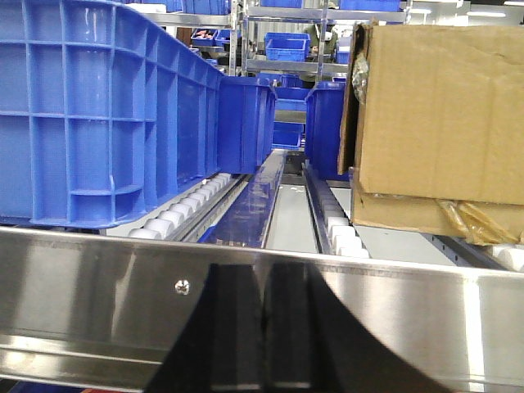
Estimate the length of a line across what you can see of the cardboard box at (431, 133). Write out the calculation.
True size ≈ 18.9 cm
Endpoints: (431, 26), (431, 232)
Size in pixels = 232 − 26 = 206 px
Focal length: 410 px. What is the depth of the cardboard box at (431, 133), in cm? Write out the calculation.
Distance from the camera = focal length × true size / size in pixels = 410 × 18.9 / 206 = 37.6 cm
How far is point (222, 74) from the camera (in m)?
0.696
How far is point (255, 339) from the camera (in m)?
0.079
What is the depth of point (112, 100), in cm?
29.3
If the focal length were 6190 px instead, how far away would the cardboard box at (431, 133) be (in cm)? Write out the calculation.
Distance from the camera = focal length × true size / size in pixels = 6190 × 18.9 / 206 = 567.9 cm
